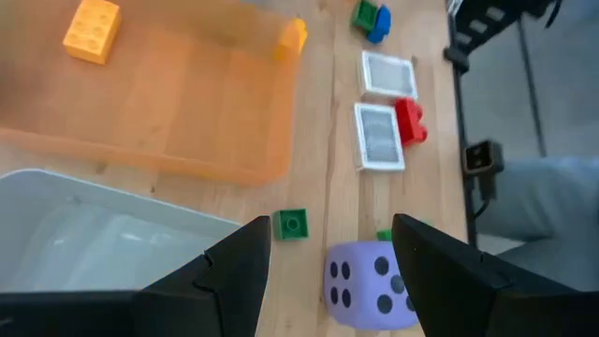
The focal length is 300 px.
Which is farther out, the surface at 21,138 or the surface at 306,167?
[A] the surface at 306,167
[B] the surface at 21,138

[A]

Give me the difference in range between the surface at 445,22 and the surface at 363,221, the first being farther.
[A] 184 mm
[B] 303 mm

[A]

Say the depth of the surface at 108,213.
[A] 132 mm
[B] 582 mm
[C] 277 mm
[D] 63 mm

[C]

